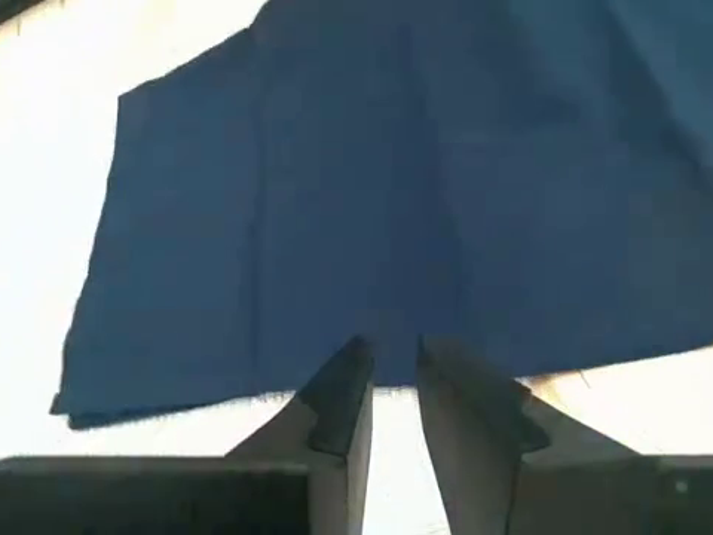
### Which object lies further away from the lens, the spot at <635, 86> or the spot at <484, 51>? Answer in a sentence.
Of the spot at <635, 86> and the spot at <484, 51>, the more distant from the viewpoint is the spot at <484, 51>.

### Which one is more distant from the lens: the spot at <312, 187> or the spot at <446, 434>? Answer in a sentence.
In this photo, of the spot at <312, 187> and the spot at <446, 434>, the more distant one is the spot at <312, 187>.

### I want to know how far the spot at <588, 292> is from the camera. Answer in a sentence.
From the viewpoint of this photo, the spot at <588, 292> is 0.198 m away.

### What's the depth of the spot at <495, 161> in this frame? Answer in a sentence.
From where the picture was taken, the spot at <495, 161> is about 0.236 m away.

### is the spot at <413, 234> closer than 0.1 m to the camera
Nope

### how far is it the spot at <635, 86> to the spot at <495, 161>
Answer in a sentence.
distance from the spot at <635, 86> to the spot at <495, 161> is roughly 0.075 m

